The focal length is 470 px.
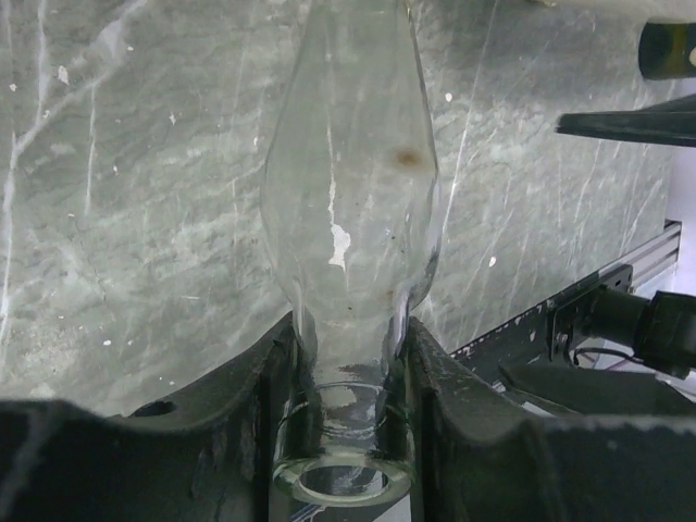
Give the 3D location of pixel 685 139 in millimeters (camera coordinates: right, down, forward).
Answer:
(95, -34, 126)

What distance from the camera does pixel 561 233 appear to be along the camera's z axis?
1.655ft

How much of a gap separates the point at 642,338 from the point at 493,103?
0.317 meters

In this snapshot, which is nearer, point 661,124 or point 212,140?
point 661,124

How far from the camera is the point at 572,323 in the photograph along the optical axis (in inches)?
21.41

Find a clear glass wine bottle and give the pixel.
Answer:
[350,196]

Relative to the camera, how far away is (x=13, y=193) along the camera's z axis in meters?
0.214

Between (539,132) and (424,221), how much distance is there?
1.244 feet

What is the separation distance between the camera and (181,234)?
0.262 m

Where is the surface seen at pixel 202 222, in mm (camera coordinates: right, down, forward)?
(-81, -22, 268)

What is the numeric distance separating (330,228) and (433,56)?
0.278 meters

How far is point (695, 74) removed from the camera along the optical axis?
0.500 meters

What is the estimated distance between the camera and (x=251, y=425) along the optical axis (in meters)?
0.083

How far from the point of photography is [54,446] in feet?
0.128

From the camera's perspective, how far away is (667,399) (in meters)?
0.167

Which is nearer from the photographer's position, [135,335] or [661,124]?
[661,124]

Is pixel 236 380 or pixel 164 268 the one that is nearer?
pixel 236 380

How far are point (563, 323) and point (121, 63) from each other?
50.1 centimetres
